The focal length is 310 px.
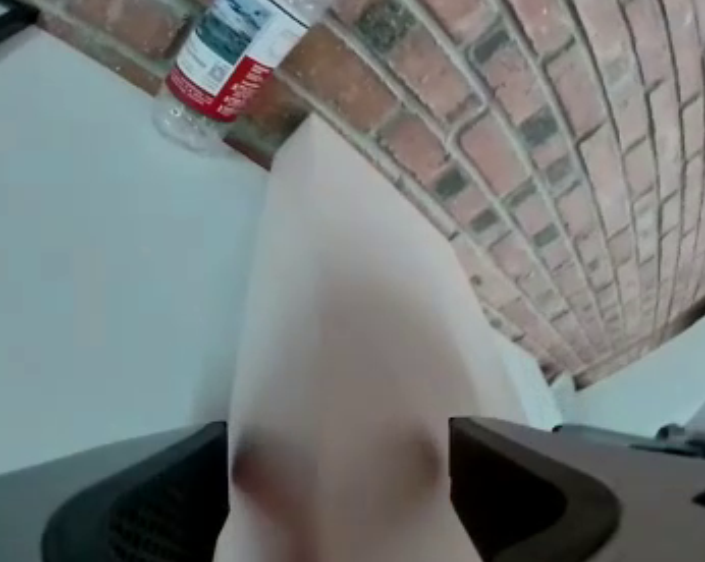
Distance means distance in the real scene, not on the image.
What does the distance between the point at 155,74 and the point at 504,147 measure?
1.147 ft

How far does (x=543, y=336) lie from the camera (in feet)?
2.304

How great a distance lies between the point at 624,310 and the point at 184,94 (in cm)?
101.8

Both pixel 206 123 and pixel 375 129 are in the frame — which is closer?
pixel 206 123

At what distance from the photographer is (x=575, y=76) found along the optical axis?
244 millimetres

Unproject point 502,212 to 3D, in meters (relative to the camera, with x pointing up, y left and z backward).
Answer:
(0.089, -0.196, -0.377)

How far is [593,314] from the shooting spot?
0.664 metres

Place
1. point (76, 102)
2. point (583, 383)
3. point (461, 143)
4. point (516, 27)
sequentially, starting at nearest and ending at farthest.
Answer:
1. point (76, 102)
2. point (516, 27)
3. point (461, 143)
4. point (583, 383)

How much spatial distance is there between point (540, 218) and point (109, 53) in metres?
0.527

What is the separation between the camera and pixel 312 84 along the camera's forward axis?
9.32 inches

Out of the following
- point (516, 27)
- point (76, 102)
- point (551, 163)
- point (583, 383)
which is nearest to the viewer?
point (76, 102)

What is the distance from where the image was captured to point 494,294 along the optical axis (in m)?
0.520

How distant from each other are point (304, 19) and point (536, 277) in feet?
1.710

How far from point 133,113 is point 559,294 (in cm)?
71.1

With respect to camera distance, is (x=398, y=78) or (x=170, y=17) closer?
(x=170, y=17)

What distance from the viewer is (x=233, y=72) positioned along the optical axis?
167 millimetres

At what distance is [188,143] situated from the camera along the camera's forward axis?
8.06 inches

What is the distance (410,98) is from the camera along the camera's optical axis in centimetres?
25.7

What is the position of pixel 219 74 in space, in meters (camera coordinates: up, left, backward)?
(0.133, 0.085, -0.165)

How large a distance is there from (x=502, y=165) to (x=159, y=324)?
36.3cm

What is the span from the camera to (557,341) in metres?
0.739

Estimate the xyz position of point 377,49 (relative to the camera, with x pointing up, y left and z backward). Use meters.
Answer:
(0.193, -0.023, -0.221)

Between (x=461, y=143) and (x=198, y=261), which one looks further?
(x=461, y=143)
